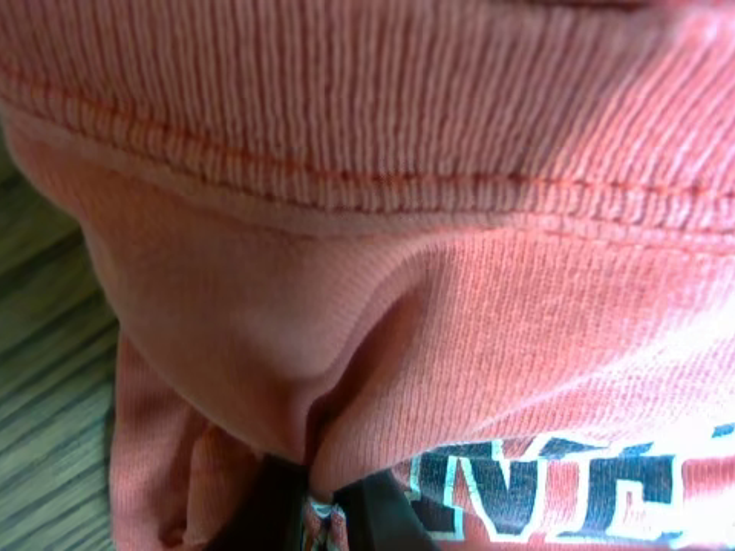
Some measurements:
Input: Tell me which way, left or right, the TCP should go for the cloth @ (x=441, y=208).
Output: right
